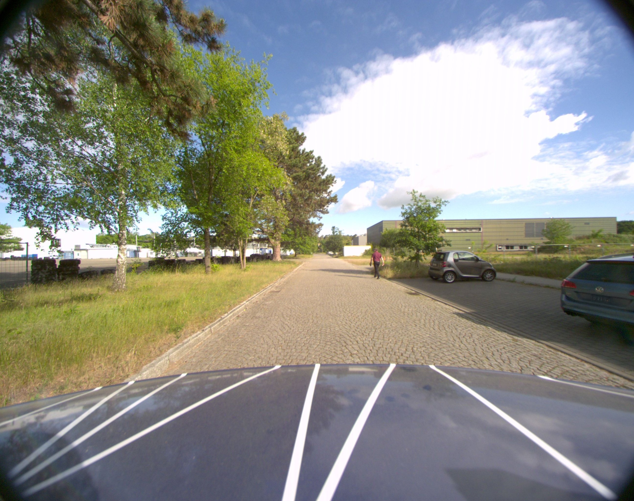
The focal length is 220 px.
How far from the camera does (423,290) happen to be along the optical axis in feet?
32.3

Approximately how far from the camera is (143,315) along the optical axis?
4507 millimetres

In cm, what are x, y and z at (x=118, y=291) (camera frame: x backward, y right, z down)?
(-736, -660, 127)

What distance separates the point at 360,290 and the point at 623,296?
6.71 m

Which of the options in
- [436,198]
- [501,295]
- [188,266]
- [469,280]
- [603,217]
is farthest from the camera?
[603,217]

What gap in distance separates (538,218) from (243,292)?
290 feet

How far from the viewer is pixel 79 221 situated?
23.4 ft

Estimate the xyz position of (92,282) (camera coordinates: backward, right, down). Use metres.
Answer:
(-9.17, -9.29, 1.23)

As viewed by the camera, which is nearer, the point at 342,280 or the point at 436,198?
the point at 342,280

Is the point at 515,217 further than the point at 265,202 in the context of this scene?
Yes

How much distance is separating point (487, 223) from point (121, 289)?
3194 inches

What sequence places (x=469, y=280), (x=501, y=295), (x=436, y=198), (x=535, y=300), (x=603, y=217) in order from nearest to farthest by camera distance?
(x=535, y=300) < (x=501, y=295) < (x=469, y=280) < (x=436, y=198) < (x=603, y=217)

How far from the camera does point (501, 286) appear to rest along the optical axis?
995 centimetres

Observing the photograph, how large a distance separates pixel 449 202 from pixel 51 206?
17.6 meters

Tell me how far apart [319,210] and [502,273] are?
2014 centimetres

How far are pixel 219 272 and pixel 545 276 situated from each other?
17.4 metres

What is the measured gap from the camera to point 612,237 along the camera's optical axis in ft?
158

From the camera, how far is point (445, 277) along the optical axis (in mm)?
10590

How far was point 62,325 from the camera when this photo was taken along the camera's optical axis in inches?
159

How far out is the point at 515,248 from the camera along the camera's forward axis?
64883 mm

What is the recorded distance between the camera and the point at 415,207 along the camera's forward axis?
14931 millimetres

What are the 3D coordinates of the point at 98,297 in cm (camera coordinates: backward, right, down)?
(-718, -710, 144)

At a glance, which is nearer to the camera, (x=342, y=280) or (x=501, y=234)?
(x=342, y=280)
